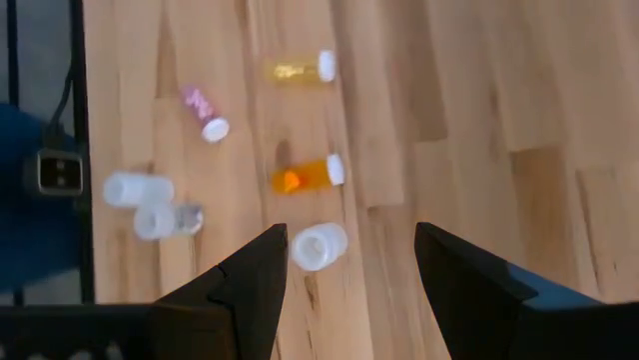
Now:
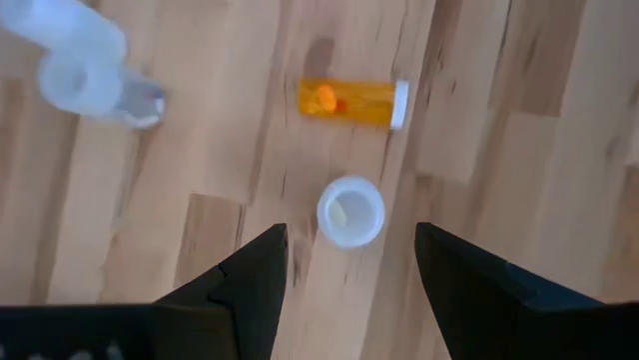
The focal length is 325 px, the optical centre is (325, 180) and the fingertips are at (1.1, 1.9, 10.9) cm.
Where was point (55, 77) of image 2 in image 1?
[141, 222]
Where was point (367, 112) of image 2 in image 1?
[320, 178]
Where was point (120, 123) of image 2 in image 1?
[181, 234]
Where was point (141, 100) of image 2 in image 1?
[189, 217]
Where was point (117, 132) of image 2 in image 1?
[181, 240]
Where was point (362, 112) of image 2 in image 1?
[317, 179]
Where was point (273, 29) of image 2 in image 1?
[251, 147]
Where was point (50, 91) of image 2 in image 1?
[140, 231]
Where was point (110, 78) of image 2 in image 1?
[167, 212]
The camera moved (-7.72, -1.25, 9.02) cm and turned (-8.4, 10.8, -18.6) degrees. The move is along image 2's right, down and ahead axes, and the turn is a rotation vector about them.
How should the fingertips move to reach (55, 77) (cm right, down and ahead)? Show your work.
Match in image 1: (141, 222)
Lens distortion: small, but the shift is too small to rely on once the turn is undone
Depth by eye ~ 15.8 cm
Right of the camera ~ -13.3 cm
Down from the camera ~ -5.1 cm
From the fingertips = (right, down, depth) - fingertips = (-13.3, -5.1, 15.8) - (1.1, 1.9, 10.9) = (-14.4, -7.0, 4.9) cm
Between the fingers? no
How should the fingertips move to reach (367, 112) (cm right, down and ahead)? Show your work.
Match in image 1: (320, 178)
Lens distortion: small
With the camera's turn undone = (320, 178) rotated by (8.4, -10.8, 18.6) degrees = (267, 118)
Shift in x = 267 - 367 = -100 px
Pixels from centre = 267 - 325 = -58 px
Depth = (focal length * move right - pixels from centre * move ahead) / shift = (325 * (-7.72) - (-58) * 9.02) / (-100) = (-2509 - (-523.16)) / (-100) = -1985.84 / (-100) = 19.9 cm
Right of the camera = (x - centre x) * depth / focal length = (367 - 325) * 19.9 / 325 = 2.6 cm
Down from the camera = (y - centre y) * depth / focal length = (112 - 180) * 19.9 / 325 = -4.2 cm
From the fingertips = (right, down, depth) - fingertips = (2.6, -4.2, 19.9) - (1.1, 1.9, 10.9) = (1.5, -6.1, 9.0) cm
Between the fingers? no
